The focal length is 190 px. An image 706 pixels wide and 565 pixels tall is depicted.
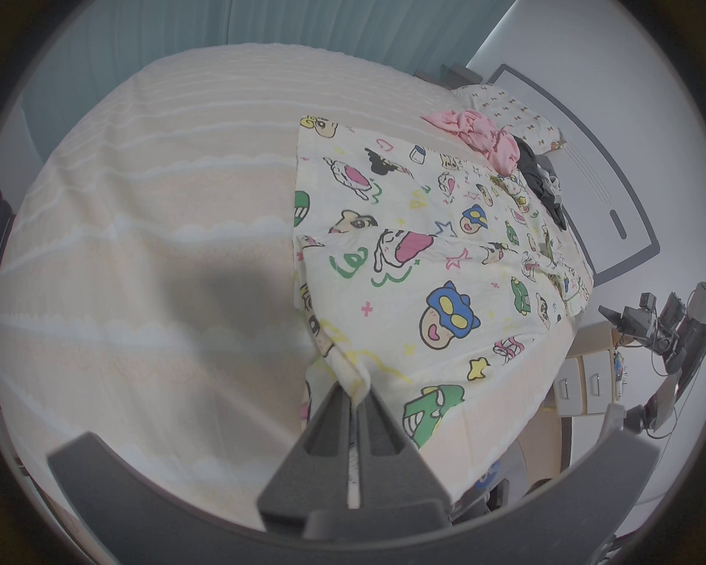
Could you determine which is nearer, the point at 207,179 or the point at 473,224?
the point at 207,179

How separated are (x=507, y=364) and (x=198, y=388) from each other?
22.7 cm

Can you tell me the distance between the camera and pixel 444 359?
11.6 cm

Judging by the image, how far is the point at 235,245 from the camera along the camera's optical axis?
0.373 feet

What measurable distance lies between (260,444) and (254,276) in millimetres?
97

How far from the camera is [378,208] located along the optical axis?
161 millimetres

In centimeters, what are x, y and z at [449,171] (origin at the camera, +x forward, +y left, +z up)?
(23.7, -14.3, 16.3)

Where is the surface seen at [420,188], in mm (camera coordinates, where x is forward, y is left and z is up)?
(190, -75, 104)

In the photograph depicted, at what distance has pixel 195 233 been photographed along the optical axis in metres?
0.107

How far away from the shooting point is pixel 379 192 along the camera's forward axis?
0.170 m

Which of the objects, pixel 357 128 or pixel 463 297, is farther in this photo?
pixel 357 128

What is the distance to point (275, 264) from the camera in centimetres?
11.8

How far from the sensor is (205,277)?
0.100 metres

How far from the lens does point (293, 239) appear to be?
0.413 feet

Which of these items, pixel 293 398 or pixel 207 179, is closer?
pixel 293 398

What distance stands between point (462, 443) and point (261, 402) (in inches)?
5.91

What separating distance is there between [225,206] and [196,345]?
0.327 ft

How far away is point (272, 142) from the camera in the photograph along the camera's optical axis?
15.9 centimetres

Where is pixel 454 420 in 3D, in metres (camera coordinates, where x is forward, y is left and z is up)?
(0.112, -0.077, -0.104)

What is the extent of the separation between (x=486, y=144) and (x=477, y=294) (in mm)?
462

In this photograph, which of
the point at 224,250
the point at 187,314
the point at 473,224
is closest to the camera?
the point at 187,314

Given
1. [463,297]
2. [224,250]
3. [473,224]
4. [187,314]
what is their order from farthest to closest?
1. [473,224]
2. [463,297]
3. [224,250]
4. [187,314]

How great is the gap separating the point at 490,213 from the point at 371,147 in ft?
0.641
